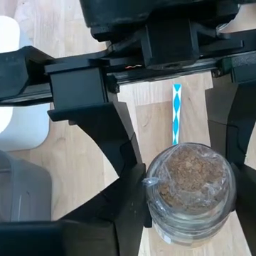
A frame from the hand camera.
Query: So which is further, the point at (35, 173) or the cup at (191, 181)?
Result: The point at (35, 173)
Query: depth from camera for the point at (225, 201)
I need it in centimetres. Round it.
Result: Approx. 9 centimetres
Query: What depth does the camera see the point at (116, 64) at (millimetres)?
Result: Approx. 110 millimetres
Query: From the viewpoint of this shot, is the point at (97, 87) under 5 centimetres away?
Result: No
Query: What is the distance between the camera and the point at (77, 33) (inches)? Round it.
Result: Approx. 14 inches
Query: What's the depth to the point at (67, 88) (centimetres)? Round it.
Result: Approx. 10 centimetres
